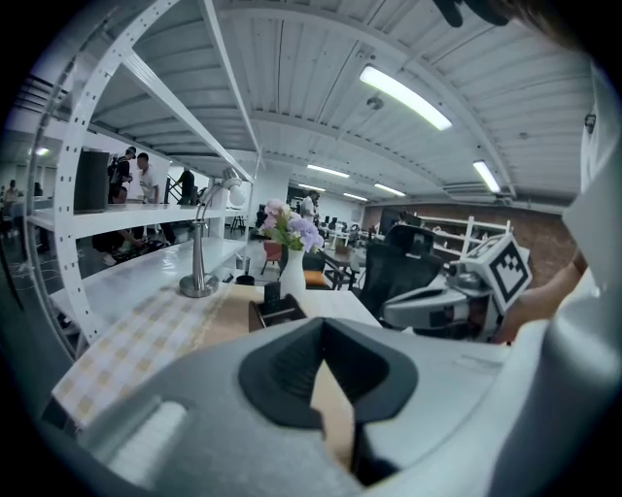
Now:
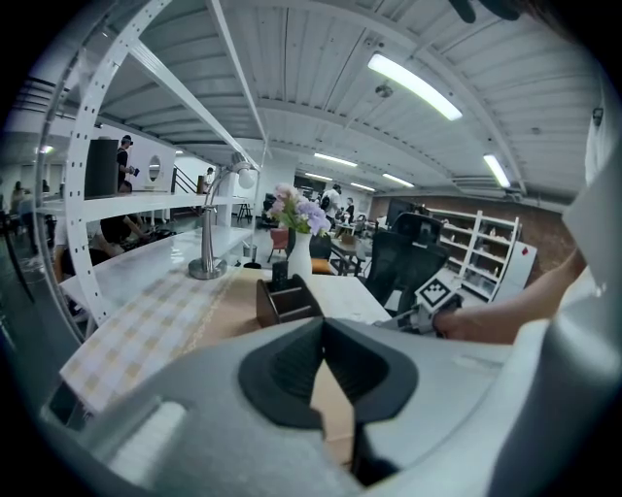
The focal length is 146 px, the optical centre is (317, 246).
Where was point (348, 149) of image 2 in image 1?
[340, 161]
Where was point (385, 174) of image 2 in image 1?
[377, 184]
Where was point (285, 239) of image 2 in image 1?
[278, 251]
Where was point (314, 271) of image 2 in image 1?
[308, 285]
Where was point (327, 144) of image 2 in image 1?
[319, 155]
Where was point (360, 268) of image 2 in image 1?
[354, 279]
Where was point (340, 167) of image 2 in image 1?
[333, 178]
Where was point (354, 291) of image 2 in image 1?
[348, 306]
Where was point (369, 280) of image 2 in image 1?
[364, 291]
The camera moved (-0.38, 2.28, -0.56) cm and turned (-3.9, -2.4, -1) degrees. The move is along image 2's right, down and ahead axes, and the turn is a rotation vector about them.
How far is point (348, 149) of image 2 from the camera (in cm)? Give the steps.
In image 1: (340, 161)
Lens distortion: too large to triangulate
Estimated depth ≈ 353.6 cm
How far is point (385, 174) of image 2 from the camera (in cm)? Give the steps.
In image 1: (377, 184)
Lens distortion: too large to triangulate
Estimated depth ≈ 406.8 cm
